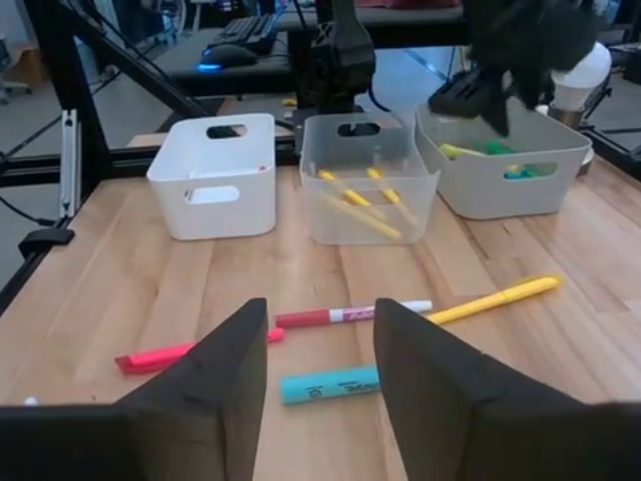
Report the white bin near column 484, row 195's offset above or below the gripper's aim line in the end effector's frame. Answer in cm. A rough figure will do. 6 cm down
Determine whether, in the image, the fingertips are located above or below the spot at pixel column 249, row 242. below
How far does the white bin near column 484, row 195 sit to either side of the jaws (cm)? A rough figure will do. 20 cm to the right
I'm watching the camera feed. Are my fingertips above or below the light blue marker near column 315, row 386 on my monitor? above
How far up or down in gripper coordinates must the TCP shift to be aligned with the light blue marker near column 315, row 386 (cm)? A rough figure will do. 14 cm down
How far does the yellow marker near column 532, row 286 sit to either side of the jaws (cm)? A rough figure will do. 21 cm to the right
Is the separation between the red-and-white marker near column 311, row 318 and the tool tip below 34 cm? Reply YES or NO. YES
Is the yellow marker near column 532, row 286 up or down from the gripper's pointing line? down
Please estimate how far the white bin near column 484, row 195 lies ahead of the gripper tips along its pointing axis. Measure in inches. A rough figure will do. about 14 in
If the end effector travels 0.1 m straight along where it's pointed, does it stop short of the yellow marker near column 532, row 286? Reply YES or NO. YES
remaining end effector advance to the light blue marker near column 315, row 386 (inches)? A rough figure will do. about 6 in
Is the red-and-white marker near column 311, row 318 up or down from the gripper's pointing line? down
